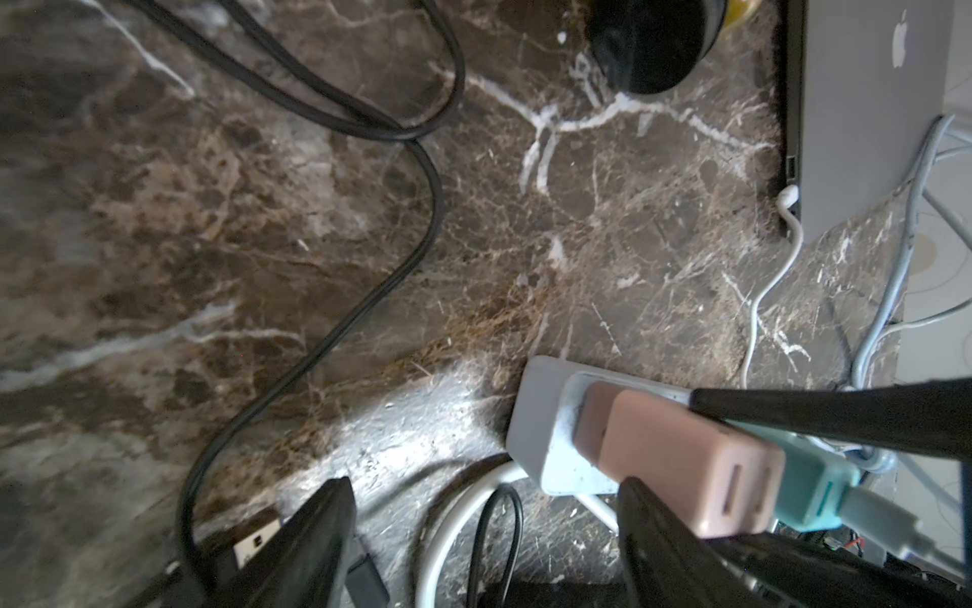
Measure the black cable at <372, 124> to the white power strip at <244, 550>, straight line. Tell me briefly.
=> Straight line: 4.9 inches.
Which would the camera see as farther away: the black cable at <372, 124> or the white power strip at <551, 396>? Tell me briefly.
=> The white power strip lies farther out.
